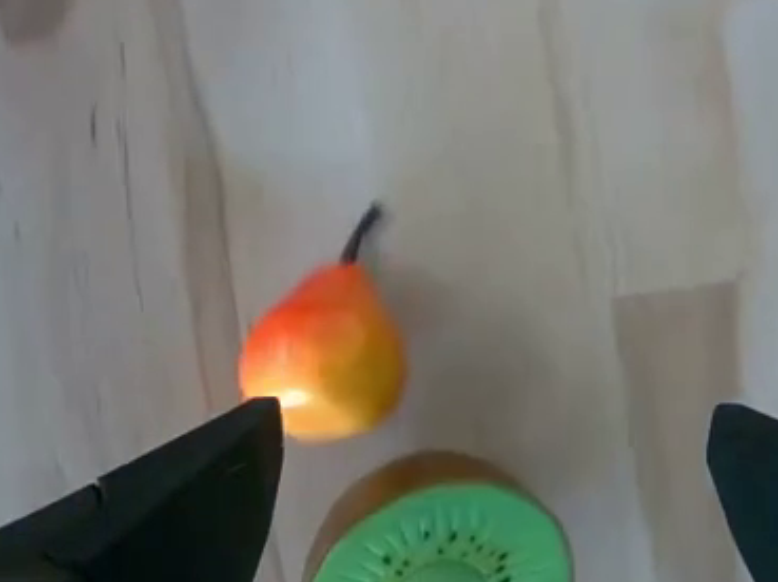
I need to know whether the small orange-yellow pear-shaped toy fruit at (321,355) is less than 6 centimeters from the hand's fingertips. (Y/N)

Y.

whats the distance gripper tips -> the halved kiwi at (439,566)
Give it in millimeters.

About 26 millimeters.

